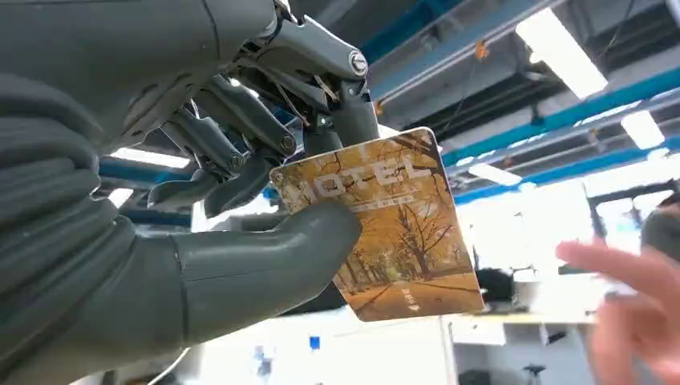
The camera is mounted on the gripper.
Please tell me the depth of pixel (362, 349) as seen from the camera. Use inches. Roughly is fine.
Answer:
Around 14 in.
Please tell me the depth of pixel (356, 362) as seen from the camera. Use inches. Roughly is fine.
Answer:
Around 14 in.
